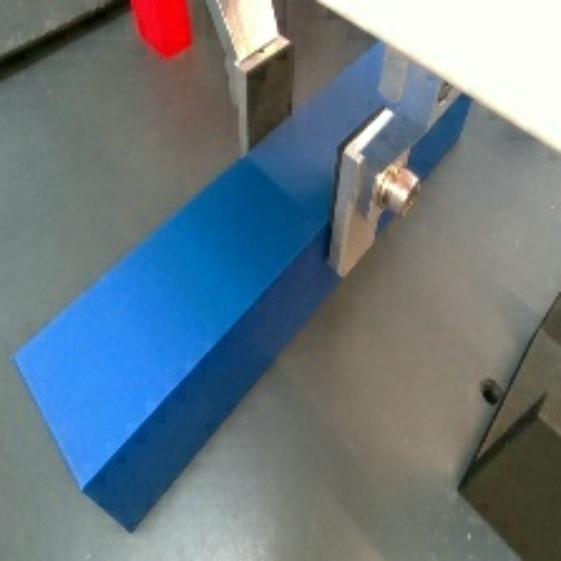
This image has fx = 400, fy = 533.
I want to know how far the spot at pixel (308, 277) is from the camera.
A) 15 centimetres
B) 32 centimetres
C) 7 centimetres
A
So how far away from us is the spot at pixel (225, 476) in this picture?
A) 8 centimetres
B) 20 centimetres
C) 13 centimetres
C
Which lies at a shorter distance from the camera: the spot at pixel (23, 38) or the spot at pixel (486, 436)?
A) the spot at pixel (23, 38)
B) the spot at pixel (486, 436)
B
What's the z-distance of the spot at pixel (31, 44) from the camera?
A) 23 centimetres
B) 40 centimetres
A
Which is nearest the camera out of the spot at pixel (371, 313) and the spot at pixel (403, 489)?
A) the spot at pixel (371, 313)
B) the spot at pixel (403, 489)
B
